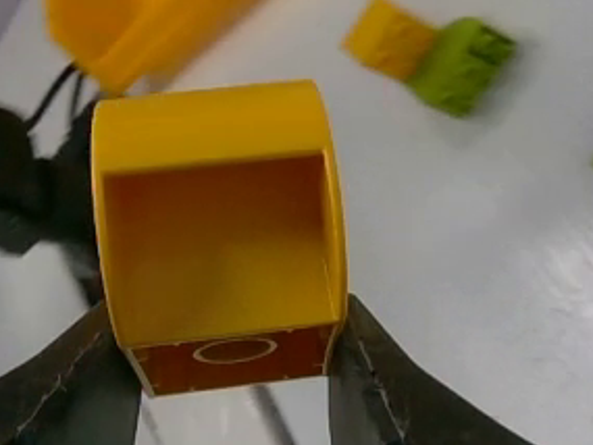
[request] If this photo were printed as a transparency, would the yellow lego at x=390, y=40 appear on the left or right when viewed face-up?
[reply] Right
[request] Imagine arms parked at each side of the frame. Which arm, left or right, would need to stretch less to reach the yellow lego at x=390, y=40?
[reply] Right
